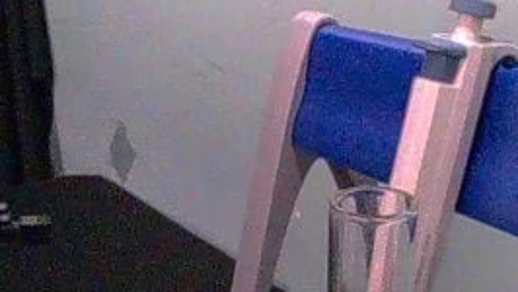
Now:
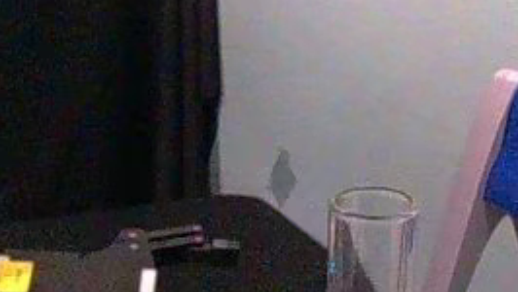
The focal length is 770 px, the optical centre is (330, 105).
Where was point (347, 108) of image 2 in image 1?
[177, 73]
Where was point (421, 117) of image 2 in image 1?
[248, 75]
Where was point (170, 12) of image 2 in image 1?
out of view
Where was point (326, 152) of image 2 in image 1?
[161, 121]
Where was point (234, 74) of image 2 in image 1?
[64, 51]
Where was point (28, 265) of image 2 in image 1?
out of view
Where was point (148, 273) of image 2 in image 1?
out of view
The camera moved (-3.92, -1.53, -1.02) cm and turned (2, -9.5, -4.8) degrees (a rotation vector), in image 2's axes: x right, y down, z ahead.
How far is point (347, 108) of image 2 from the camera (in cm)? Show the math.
Same point in image 1: (177, 73)
Lens distortion: small
Without the rotation = (177, 73) rotated by (-2, 9.5, 4.8) degrees = (309, 93)
Disparity in x = 309 - 347 = -38 px
Pixels from centre = 309 - 330 = -21 px
Depth = (focal length × move right - pixels from centre × move ahead) / disparity = (770 × (-3.92) - (-21) × (-1.02)) / (-38) = (-3018.4 - 21.42) / (-38) = -3039.82 / (-38) = 80.0 cm
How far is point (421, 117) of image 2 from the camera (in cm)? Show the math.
Same point in image 1: (248, 75)
Lens distortion: small
Without the rotation = (248, 75) rotated by (-2, 9.5, 4.8) degrees = (378, 101)
Disparity in x = 378 - 421 = -43 px
Pixels from centre = 378 - 330 = 48 px
Depth = (focal length × move right - pixels from centre × move ahead) / disparity = (770 × (-3.92) - 48 × (-1.02)) / (-43) = (-3018.4 - (-48.96)) / (-43) = -2969.44 / (-43) = 69.1 cm
